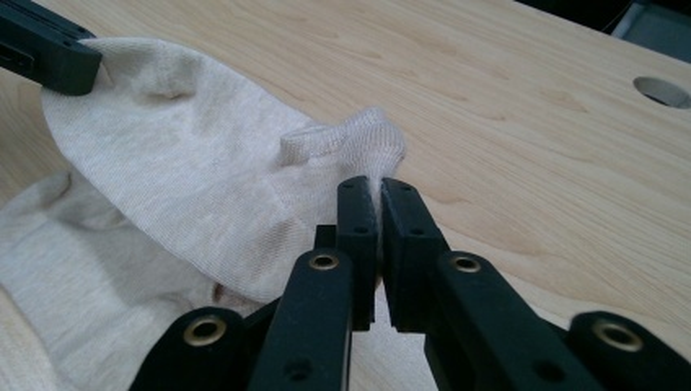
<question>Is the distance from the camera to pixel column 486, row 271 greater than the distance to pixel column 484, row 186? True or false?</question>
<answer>false</answer>
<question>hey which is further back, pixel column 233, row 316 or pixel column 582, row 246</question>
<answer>pixel column 582, row 246</answer>
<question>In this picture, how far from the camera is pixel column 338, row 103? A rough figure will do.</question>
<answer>26 cm</answer>
